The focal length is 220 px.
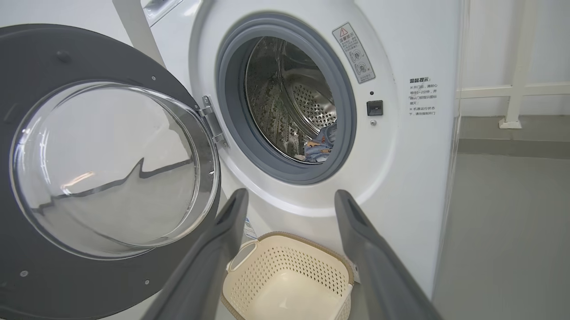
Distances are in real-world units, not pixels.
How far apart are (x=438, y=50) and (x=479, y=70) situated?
2.770 feet

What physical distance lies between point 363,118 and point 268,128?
1.089 ft

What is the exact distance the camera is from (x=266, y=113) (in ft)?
2.078

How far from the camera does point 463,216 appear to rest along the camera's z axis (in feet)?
2.039

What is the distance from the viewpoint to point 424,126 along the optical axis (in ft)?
0.883

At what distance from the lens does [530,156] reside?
2.531 ft

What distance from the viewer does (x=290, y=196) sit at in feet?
1.708

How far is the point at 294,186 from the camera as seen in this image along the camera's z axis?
499 millimetres

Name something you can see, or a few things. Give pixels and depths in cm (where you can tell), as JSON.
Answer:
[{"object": "clothes", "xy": [321, 146], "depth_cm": 54.2}, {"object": "basket", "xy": [297, 261], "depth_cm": 57.1}, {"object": "door", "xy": [57, 49]}]

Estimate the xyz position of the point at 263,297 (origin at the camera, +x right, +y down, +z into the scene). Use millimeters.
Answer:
(-61, 363, 568)

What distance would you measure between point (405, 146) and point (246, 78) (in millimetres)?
361

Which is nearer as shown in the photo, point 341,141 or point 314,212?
point 341,141

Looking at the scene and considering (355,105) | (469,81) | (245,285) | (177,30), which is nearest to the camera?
(355,105)

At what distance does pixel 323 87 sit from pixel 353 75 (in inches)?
14.17

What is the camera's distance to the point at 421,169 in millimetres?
296

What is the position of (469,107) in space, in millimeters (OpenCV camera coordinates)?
(759, -221, 884)

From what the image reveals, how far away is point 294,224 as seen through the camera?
538mm

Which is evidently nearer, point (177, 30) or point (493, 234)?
point (177, 30)
